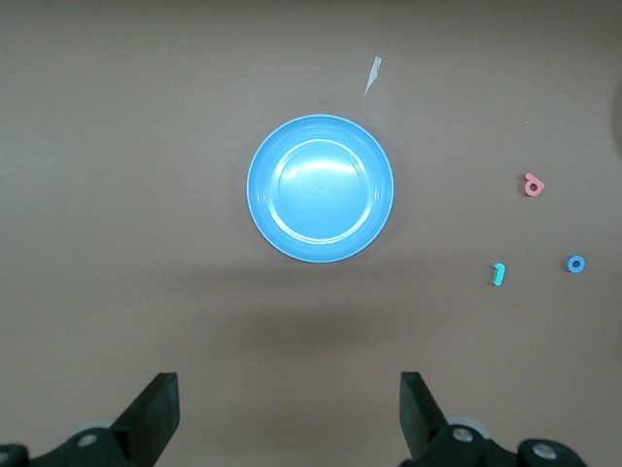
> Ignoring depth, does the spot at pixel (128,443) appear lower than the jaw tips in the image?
yes
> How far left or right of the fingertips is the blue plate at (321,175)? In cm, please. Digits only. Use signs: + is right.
+2
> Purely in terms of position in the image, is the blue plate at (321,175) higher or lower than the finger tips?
higher
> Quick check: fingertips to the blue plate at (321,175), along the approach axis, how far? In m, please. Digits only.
0.37
